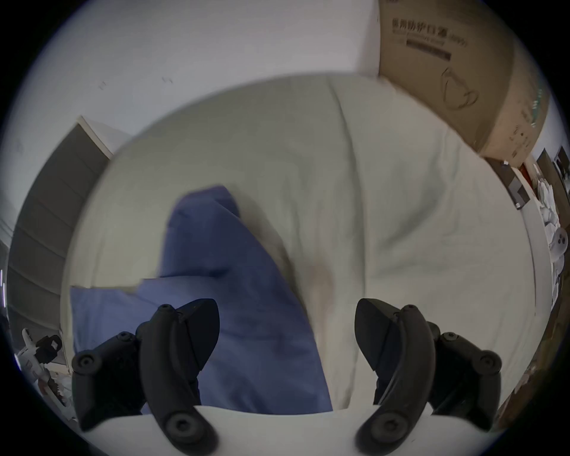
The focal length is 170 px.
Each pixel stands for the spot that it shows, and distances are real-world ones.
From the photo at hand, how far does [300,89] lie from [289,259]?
45.5cm

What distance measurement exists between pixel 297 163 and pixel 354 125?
0.147 m

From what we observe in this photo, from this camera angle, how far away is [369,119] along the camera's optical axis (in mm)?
255

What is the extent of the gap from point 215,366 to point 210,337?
0.077 m

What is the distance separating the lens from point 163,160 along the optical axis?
28.7 centimetres

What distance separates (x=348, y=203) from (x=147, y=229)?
0.285 metres

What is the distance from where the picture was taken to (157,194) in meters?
0.236

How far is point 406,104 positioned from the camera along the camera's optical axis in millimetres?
293

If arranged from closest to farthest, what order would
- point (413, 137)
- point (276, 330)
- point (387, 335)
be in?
1. point (387, 335)
2. point (276, 330)
3. point (413, 137)

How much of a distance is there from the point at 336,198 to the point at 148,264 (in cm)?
25.5

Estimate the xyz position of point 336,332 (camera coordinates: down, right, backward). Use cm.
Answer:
(8.8, 4.4, -12.1)

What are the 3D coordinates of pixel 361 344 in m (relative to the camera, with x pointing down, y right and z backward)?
(0.082, 0.054, -0.093)

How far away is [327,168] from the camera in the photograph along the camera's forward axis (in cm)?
20.4

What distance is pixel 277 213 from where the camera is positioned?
0.598 ft

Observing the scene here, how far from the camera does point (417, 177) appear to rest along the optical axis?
181mm

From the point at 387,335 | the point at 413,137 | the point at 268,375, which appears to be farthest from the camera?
the point at 413,137

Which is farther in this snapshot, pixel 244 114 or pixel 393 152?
pixel 244 114

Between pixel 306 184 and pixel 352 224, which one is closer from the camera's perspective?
pixel 352 224

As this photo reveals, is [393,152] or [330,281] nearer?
[330,281]

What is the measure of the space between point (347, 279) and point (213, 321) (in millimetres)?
117

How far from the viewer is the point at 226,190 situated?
206mm

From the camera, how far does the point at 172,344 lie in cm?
5.5

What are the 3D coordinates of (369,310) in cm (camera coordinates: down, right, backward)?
(5.6, 5.8, -9.8)
